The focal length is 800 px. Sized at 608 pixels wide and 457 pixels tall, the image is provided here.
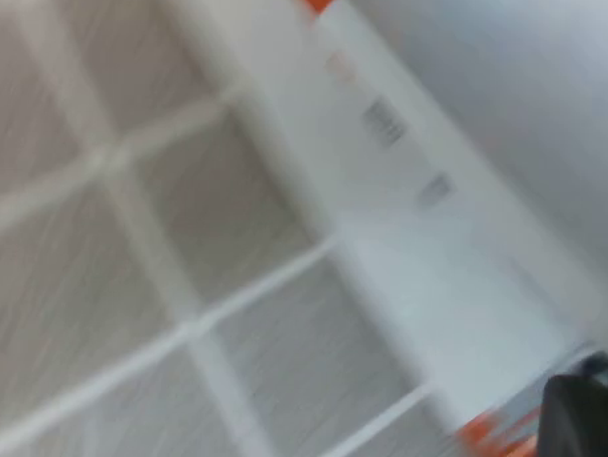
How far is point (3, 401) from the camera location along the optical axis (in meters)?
0.17

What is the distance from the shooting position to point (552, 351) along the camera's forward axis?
20.2cm

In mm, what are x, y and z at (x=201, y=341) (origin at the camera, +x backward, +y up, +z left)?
(-187, -27, 24)

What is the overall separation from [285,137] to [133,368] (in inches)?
2.61

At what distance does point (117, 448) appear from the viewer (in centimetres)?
17.8

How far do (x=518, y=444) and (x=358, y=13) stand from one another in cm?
11.5

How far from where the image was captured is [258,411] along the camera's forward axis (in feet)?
0.62

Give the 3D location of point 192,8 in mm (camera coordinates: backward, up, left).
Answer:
(-198, 54, 28)

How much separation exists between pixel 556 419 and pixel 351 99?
116 mm

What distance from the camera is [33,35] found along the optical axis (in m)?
0.19

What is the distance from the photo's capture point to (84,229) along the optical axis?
18.4 cm

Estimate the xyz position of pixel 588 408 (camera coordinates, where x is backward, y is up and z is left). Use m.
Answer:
(-0.099, -0.022, -0.035)

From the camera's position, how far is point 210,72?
0.20 m

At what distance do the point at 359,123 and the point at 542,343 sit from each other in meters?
0.07

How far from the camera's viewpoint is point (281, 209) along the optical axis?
197 millimetres

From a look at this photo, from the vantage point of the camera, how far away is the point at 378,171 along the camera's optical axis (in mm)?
202

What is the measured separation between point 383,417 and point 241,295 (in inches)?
1.81

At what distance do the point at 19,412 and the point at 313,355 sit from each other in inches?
2.66
